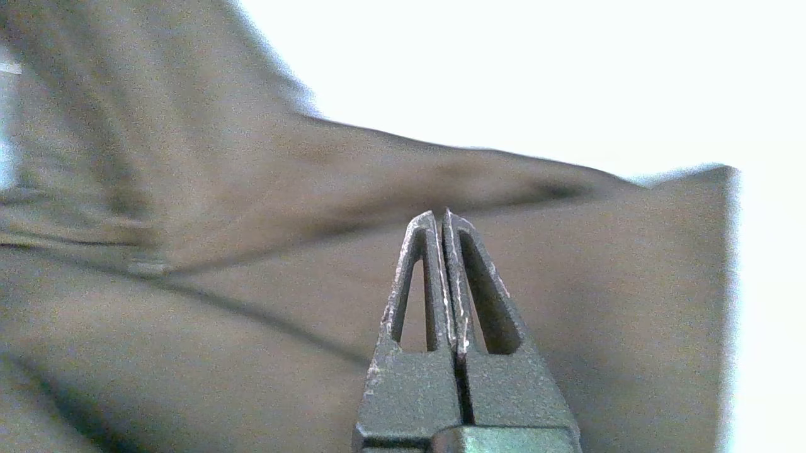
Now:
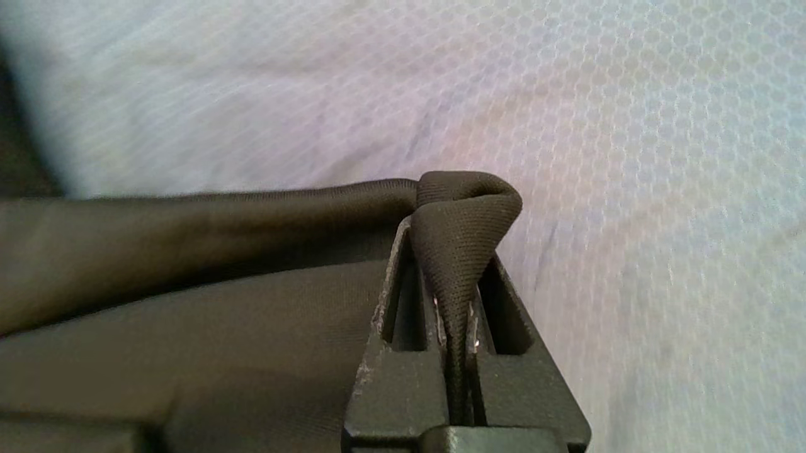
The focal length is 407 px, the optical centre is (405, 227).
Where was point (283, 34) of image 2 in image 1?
out of view
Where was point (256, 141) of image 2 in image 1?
out of view
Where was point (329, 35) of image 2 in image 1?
out of view
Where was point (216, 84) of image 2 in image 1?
out of view
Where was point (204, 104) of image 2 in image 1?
out of view
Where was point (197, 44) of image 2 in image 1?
out of view
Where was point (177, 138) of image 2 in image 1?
out of view
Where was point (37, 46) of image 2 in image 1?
out of view
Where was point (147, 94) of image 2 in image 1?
out of view
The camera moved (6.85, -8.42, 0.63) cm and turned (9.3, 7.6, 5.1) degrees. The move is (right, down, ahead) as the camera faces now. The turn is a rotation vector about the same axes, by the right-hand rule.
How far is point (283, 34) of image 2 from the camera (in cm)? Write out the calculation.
In image 1: out of view, so can't triangulate
Estimated depth ≈ 23.2 cm
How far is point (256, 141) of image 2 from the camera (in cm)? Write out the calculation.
In image 1: out of view, so can't triangulate
Estimated depth ≈ 23.2 cm
